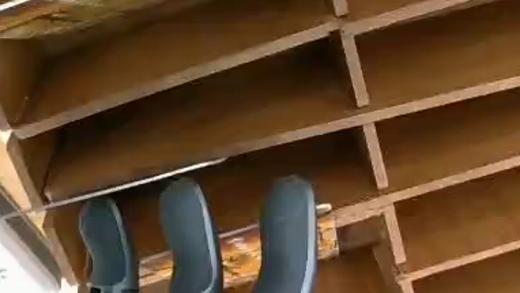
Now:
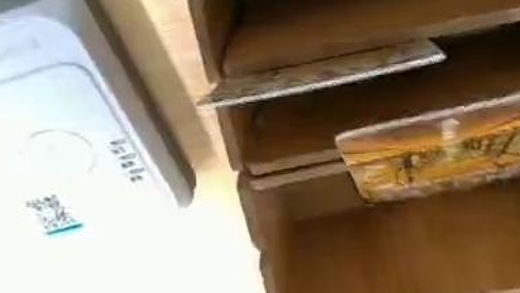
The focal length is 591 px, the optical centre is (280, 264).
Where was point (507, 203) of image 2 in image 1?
[331, 279]
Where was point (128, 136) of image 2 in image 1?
out of view
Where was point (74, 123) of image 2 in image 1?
out of view
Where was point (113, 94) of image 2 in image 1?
out of view
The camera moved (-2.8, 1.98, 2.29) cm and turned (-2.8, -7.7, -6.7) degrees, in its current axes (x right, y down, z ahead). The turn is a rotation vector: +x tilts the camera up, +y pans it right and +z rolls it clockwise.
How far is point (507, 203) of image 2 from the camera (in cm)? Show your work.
Same point in image 1: (331, 279)
Lens distortion: small
Corrected for the turn = (331, 279) rotated by (2.8, 7.7, 6.7) degrees = (412, 261)
Parallax in x = 412 - 507 = -95 px
Pixels from centre = 412 - 280 = 132 px
Depth = (focal length * move right - pixels from centre * move ahead) / parallax = (591 * (-2.8) - 132 * 2.29) / (-95) = (-1654.8 - 302.28) / (-95) = -1957.08 / (-95) = 20.6 cm
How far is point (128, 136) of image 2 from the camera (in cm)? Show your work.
Same point in image 1: out of view, so can't triangulate
Estimated depth: about 25.3 cm
